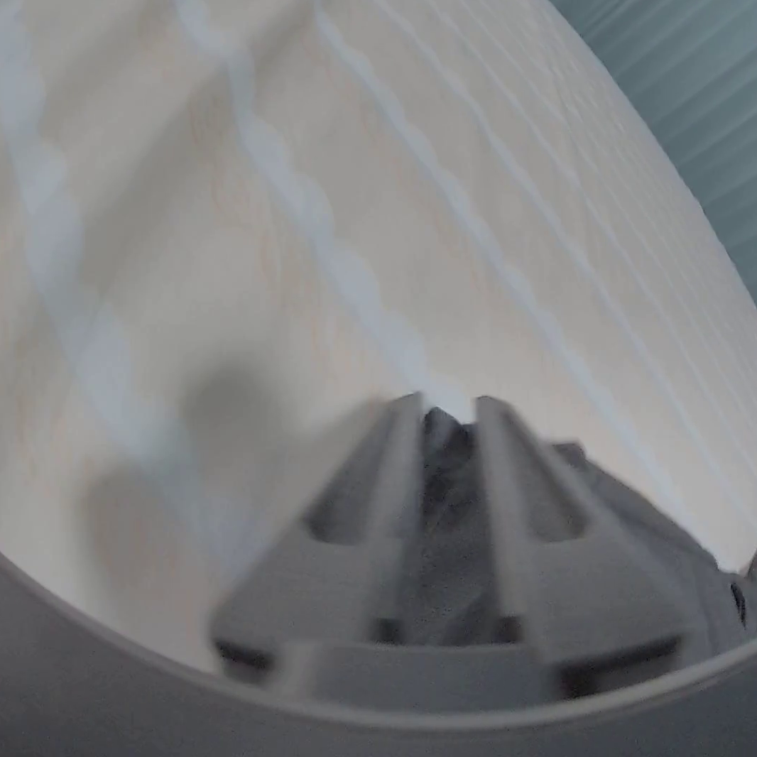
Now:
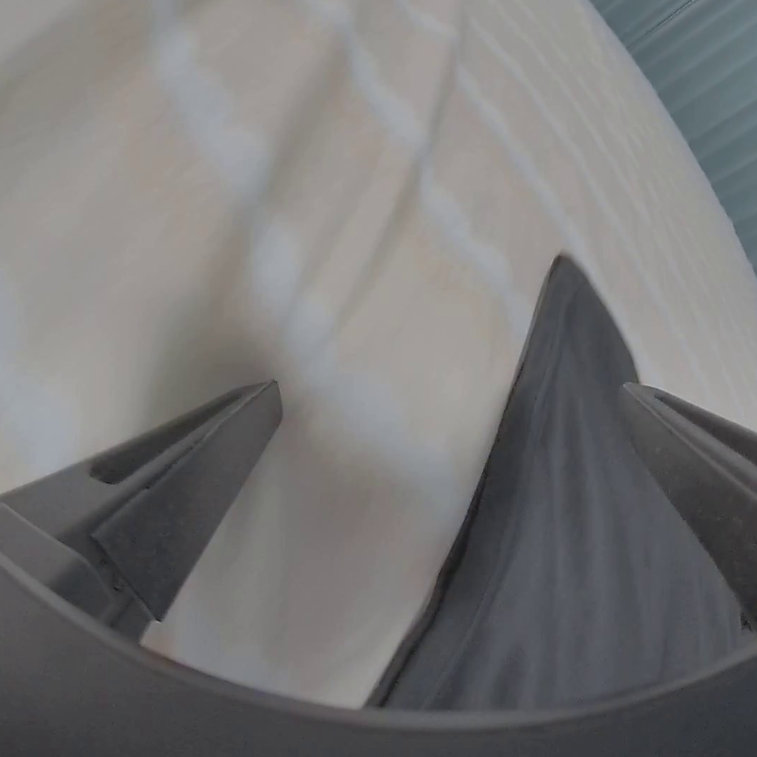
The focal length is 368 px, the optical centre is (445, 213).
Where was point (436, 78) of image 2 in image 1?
[282, 22]
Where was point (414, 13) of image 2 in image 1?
out of view
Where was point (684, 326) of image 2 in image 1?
[632, 295]
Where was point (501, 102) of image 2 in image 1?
[375, 48]
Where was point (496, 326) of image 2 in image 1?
[302, 270]
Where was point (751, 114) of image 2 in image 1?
[720, 88]
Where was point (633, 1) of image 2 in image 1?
out of view
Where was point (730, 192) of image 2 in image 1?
[704, 169]
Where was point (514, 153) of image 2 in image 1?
[378, 95]
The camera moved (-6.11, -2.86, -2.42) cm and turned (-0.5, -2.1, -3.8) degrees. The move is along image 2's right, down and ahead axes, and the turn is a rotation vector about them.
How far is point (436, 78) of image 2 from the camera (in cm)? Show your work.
Match in image 1: (282, 22)
Lens distortion: too large to triangulate
Depth by eye ≈ 18.1 cm
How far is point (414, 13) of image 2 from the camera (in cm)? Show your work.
Match in image 1: out of view, so can't triangulate
Depth by eye ≈ 20.0 cm
